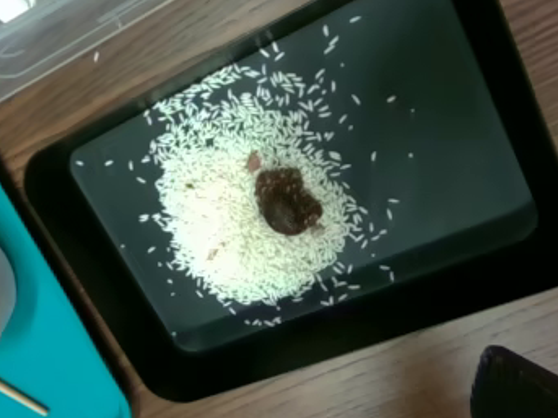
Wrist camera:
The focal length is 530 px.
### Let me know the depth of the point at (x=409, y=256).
335 millimetres.

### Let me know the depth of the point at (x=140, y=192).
334 millimetres.

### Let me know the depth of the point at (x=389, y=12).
283 millimetres.

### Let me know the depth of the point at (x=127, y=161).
328 millimetres.

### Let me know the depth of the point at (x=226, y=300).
358 millimetres.

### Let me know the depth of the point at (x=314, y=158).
316 millimetres.

